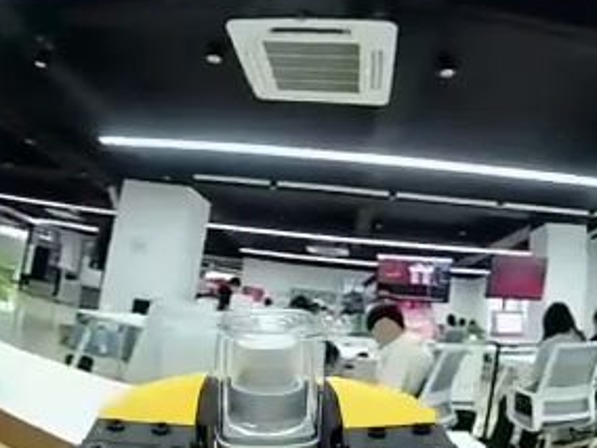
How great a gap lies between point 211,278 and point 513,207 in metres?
3.326

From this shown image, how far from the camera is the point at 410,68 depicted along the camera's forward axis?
2.668 m

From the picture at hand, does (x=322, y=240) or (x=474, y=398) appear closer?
(x=474, y=398)

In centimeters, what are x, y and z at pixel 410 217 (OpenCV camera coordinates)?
(118.5, -5.3, 457.6)

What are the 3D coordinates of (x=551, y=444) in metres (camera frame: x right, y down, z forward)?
(1.867, 1.633, 2.553)

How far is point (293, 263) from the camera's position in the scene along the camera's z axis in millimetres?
4390

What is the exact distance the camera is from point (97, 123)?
12.307 feet

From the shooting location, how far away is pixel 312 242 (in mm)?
4405

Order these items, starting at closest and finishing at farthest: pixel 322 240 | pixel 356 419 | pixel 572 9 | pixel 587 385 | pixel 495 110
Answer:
pixel 356 419 < pixel 572 9 < pixel 587 385 < pixel 495 110 < pixel 322 240

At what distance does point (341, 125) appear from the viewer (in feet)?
11.313

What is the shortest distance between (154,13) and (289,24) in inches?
33.77

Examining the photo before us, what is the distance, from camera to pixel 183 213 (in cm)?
446.2

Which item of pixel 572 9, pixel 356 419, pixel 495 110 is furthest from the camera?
pixel 495 110

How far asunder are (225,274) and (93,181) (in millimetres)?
1653

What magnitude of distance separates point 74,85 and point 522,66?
3.363m

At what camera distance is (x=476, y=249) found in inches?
180.82

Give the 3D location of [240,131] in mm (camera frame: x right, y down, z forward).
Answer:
(-484, -782, 3683)

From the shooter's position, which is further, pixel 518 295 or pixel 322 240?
pixel 322 240

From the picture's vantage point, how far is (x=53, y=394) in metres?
0.796

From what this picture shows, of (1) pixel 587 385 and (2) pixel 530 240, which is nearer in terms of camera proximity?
(1) pixel 587 385

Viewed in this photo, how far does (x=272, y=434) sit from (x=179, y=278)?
14.508 feet

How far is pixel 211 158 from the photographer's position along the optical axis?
4146 millimetres

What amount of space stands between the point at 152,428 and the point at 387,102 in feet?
10.417
